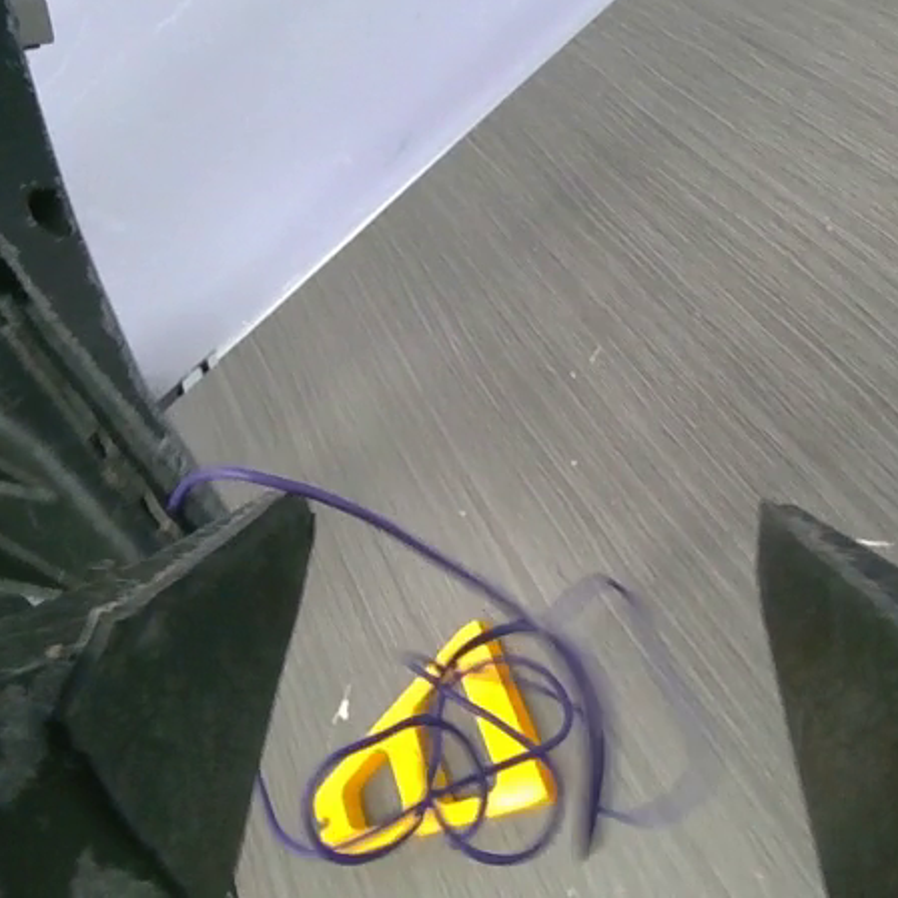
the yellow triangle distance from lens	40 cm.
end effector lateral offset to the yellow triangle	Left 1 cm.
